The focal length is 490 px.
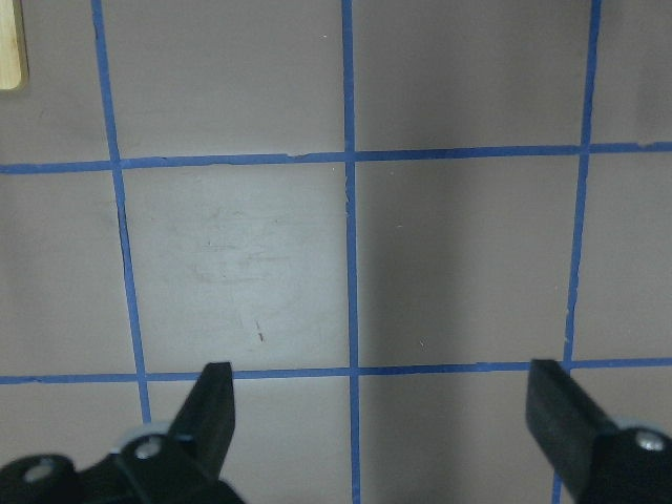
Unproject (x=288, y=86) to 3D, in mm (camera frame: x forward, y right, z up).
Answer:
(480, -55, 160)

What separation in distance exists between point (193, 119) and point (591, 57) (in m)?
0.39

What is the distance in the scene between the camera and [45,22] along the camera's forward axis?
46.6cm

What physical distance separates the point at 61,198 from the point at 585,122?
21.15 inches

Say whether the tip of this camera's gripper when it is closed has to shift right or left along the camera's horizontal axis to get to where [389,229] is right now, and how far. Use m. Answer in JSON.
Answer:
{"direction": "right", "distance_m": 0.035}

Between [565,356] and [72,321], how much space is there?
54.4cm

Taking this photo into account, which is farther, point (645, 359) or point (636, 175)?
point (645, 359)

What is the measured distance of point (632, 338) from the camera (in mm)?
542

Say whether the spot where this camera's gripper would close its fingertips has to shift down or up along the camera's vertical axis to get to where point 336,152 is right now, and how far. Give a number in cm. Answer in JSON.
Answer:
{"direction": "up", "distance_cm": 13.7}

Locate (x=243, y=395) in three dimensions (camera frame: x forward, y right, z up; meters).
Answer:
(0.555, -0.115, -0.164)

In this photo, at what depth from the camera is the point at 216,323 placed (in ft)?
1.76

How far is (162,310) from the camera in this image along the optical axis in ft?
1.75

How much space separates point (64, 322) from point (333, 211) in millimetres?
319

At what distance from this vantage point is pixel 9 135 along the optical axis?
0.49 m

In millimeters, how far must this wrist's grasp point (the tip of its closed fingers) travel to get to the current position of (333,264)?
364

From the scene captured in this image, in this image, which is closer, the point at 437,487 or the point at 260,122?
the point at 260,122

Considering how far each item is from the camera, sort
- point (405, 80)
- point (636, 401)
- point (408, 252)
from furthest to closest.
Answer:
point (636, 401) → point (408, 252) → point (405, 80)

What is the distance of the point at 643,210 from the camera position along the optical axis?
1.671ft

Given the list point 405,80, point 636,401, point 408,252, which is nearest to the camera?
point 405,80

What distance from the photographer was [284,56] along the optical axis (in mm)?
474

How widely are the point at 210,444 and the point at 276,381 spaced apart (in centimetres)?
44.4

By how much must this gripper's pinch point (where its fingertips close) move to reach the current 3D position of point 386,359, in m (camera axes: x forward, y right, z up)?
(0.387, 0.035, -0.083)

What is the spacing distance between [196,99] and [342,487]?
18.30 inches

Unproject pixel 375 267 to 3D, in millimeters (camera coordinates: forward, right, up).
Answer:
(522, 33, -18)

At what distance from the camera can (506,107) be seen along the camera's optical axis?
0.49 m

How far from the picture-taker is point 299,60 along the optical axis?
47.5 cm

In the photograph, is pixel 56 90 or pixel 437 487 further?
pixel 437 487
